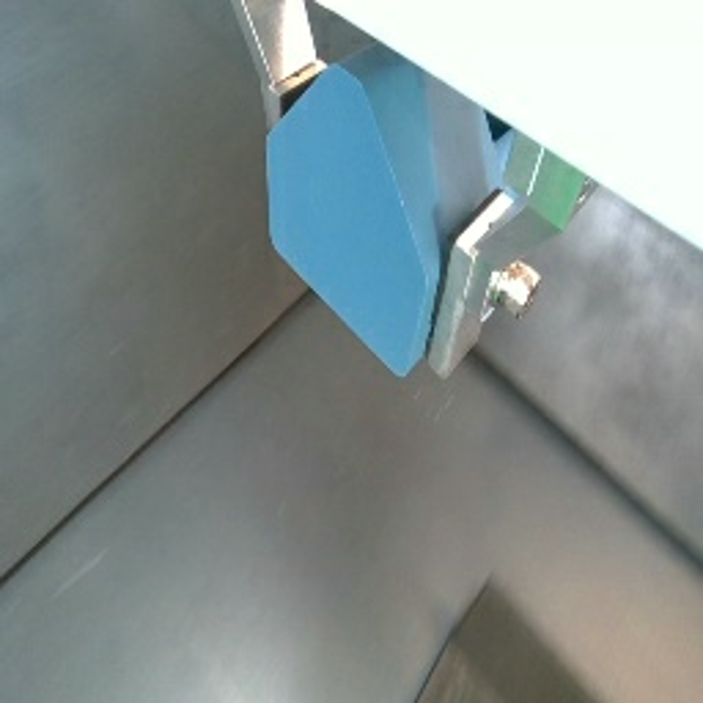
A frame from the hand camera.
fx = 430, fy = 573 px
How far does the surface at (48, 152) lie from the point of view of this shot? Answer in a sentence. I'd say 9.8 inches.
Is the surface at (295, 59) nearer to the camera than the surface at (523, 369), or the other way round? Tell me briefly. The surface at (295, 59), by the look of it.
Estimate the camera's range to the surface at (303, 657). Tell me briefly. Maybe 9.8 inches.
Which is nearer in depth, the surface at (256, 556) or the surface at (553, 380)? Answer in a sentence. The surface at (256, 556) is in front.
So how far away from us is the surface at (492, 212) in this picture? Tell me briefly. About 4.3 inches from the camera.
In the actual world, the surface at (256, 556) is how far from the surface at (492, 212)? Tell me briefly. Approximately 8.9 inches.
